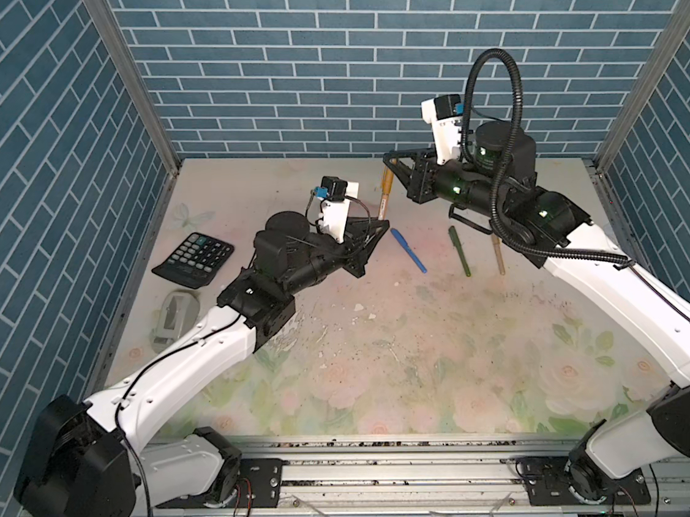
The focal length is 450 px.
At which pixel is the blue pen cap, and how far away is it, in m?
(398, 236), 1.078 m
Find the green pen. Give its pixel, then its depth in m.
(465, 260), 1.035 m
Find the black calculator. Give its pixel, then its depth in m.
(195, 262), 1.006 m
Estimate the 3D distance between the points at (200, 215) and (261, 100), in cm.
32.5
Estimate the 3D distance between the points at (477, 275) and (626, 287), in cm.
55.2
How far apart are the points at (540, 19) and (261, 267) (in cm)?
78.8
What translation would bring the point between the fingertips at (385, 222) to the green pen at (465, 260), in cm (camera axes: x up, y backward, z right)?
-10.2, -30.1, 19.2
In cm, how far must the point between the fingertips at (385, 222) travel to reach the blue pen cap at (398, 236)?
35.1
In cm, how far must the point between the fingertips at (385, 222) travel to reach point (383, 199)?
4.5
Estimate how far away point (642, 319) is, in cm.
45.9
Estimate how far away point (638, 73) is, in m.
1.066
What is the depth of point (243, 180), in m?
1.211
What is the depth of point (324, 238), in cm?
66.2
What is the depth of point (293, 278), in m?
0.618
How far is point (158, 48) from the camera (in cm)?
100.5
